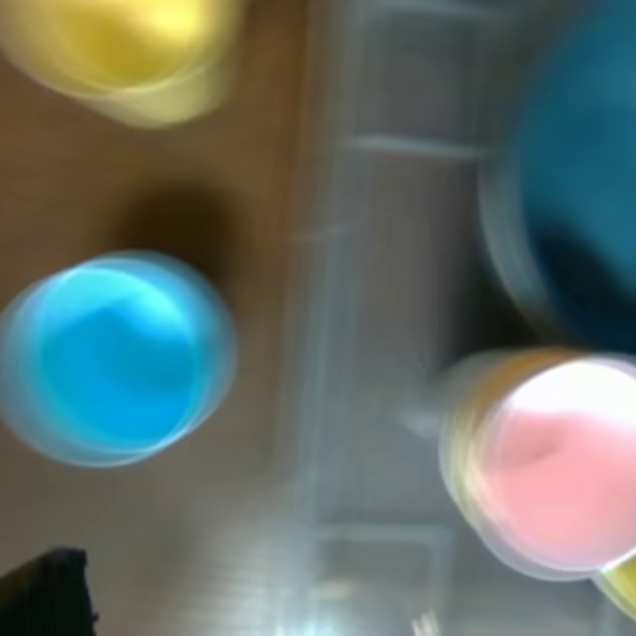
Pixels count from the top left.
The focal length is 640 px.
Operator: To keep the pink cup at (572, 460) from colliding with the blue cup at (112, 357), which sideways direction in the image should it not be moved, right or left?
Robot: Left
Operator: If the wrist camera rolled 180 degrees about its lens axis, on which side of the yellow cup at (112, 40) would the pink cup at (572, 460) appear, left or right?
Robot: Left
Operator: If a tag for the gripper must sit beside it facing away from the blue cup at (112, 357), should it go on the gripper's right or left side?
Robot: Right
Operator: After mirroring the image left-to-right, on which side of the gripper, left or right, would the yellow cup at (112, 40) sit?
Robot: Right
Operator: Turn the image a quarter turn counterclockwise. Which of the pink cup at (572, 460) or the yellow cup at (112, 40) would then be further right?
Robot: The pink cup
